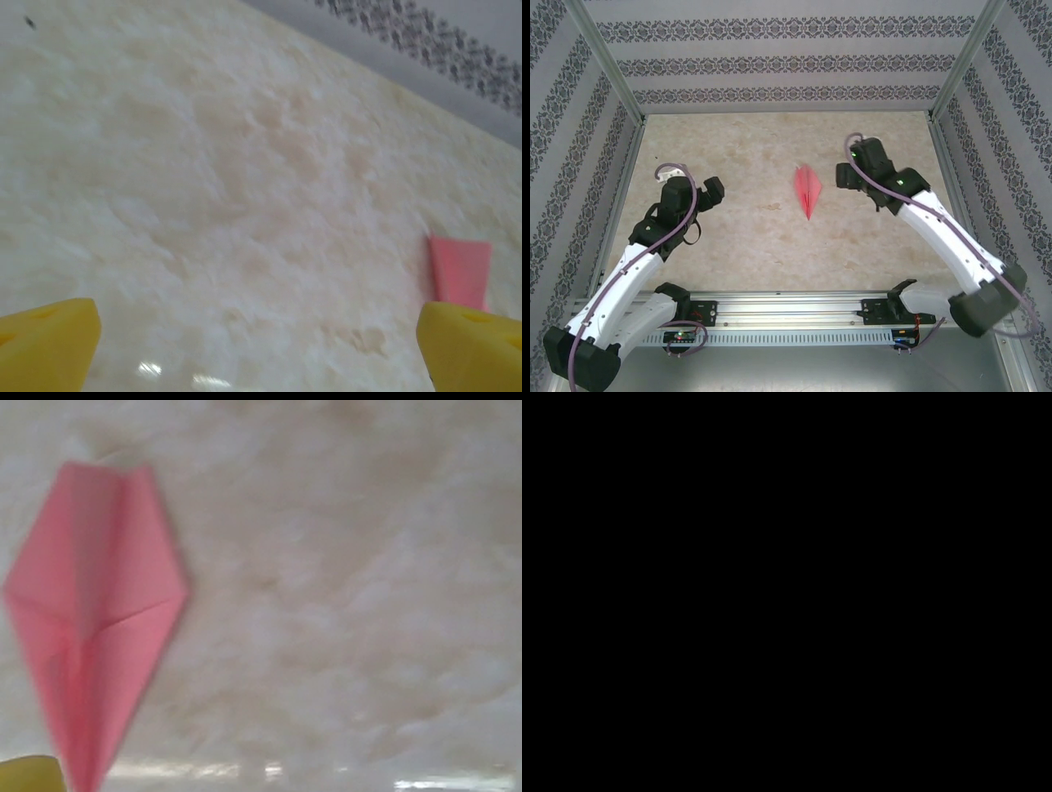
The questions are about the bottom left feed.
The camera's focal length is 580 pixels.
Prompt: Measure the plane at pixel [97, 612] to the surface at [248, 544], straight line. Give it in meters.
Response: Estimated: 0.097m.

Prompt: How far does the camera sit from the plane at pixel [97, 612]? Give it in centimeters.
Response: About 34.5cm.

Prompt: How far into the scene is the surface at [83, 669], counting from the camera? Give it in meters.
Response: The depth is 0.337m.

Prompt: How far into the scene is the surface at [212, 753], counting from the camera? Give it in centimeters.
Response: Maybe 32.2cm.

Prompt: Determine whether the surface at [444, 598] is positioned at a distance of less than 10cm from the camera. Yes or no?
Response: no

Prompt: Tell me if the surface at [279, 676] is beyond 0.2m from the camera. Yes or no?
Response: yes

